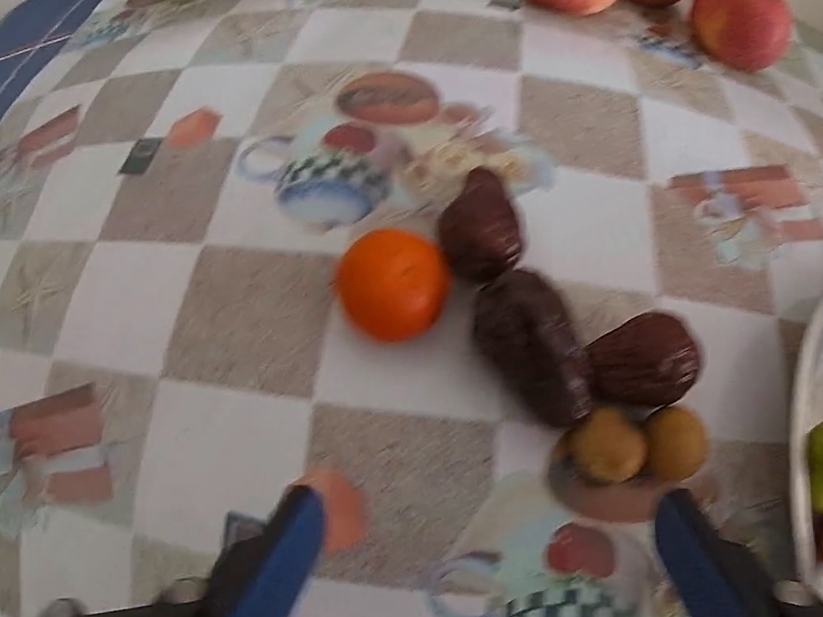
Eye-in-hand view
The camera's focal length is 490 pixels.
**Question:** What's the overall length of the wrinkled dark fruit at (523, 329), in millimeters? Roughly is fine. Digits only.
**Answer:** 53

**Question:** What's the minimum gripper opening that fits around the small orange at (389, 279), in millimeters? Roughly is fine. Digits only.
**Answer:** 38

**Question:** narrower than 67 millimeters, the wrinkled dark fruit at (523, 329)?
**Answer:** Yes

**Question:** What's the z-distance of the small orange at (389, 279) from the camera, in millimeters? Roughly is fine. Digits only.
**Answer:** 153

